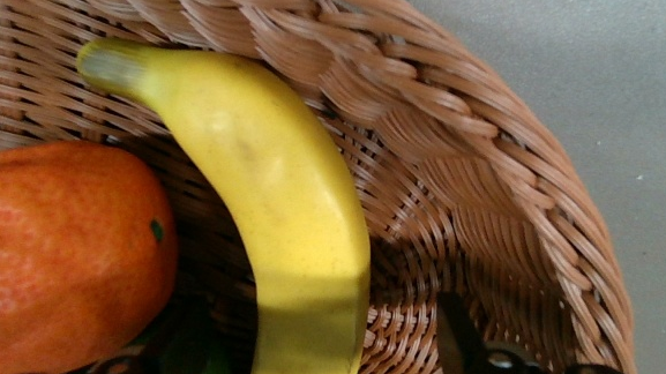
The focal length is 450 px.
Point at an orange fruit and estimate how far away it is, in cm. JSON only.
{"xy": [79, 246], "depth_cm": 11.6}
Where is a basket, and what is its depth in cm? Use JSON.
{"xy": [481, 212], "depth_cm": 13.8}
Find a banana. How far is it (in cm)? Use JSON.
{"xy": [261, 148], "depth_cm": 12.3}
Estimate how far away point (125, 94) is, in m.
0.135
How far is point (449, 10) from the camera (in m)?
0.155
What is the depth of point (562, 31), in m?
0.155
